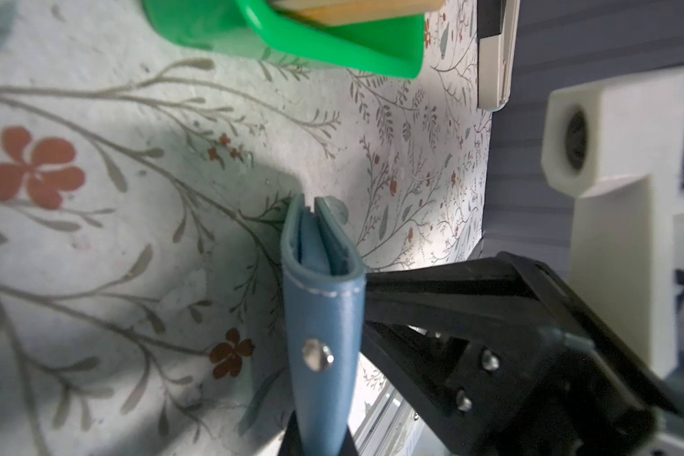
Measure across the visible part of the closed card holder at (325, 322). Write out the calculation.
Physical size ~ 1.5 cm
Edge pixels: (288, 361), (358, 356)
Apparent size = sqrt((358 - 288)**2 + (361 - 356)**2) = 70 px
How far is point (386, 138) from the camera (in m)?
0.193
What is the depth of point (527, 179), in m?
0.562
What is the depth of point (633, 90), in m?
0.081
